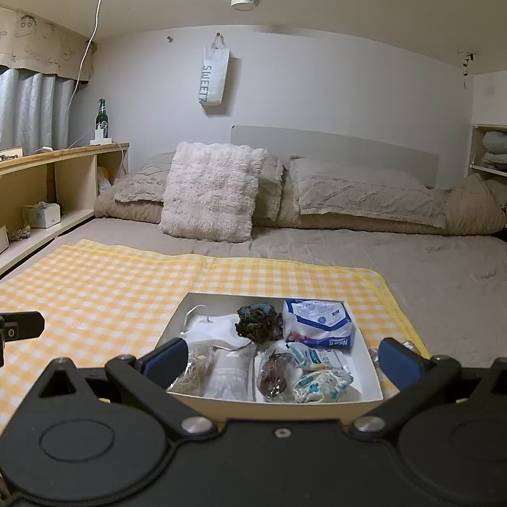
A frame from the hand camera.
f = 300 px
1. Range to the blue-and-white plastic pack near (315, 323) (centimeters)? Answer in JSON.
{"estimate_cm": 50.0}
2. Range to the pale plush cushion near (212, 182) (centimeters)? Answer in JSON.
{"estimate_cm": 97.4}
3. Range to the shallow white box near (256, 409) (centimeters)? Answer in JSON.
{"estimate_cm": 30.6}
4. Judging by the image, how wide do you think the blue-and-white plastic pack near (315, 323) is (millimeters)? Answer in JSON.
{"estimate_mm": 120}
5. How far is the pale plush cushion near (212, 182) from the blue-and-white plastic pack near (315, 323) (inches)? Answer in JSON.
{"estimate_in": 27.1}
